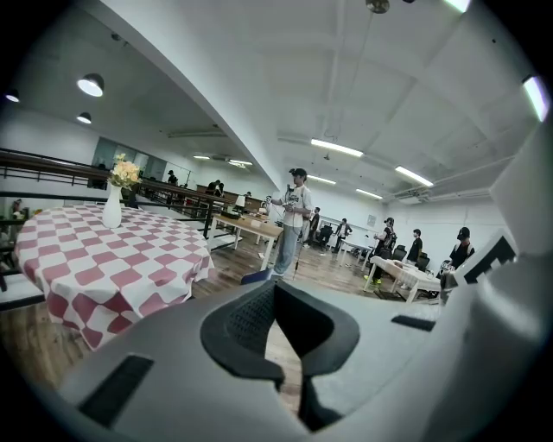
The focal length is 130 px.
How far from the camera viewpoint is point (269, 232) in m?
1.70

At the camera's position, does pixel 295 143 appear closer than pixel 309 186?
Yes

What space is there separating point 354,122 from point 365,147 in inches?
41.84

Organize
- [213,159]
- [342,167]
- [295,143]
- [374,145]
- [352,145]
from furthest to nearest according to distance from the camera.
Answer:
[213,159], [342,167], [295,143], [352,145], [374,145]

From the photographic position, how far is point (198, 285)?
124.9cm

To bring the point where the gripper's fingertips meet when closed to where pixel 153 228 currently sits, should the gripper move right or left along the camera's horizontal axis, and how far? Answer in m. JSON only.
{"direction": "left", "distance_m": 0.700}

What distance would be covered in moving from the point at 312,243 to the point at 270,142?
4216 mm

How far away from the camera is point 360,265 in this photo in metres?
3.90

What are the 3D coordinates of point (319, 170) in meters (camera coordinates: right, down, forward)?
(1.976, -2.189, 5.507)

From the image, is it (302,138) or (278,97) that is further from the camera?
(302,138)

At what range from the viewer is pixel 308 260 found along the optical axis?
3431 millimetres

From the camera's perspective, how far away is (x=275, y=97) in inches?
92.11

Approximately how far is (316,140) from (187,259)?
315.5 cm

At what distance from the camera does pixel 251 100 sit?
1.96m

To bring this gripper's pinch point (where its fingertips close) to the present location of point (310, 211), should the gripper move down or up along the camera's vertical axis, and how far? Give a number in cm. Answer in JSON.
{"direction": "up", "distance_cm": 17.3}

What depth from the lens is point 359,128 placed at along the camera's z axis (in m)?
2.54

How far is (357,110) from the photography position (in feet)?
6.76

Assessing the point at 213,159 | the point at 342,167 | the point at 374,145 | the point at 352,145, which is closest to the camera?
the point at 374,145

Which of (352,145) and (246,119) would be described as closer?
(246,119)

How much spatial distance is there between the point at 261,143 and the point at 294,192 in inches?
78.83

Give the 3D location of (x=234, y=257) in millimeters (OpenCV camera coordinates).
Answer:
(-749, 714, 2294)

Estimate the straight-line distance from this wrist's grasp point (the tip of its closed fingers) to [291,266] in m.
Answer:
2.78

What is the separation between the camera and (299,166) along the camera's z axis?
5.50 m

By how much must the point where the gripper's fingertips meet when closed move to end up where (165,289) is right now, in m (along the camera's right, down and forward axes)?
(-0.341, 0.162, 0.188)

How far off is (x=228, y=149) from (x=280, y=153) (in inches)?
89.34

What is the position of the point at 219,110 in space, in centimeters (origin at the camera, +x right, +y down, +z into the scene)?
(-78.6, -155.3, 145.3)

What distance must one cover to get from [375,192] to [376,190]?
0.13 m
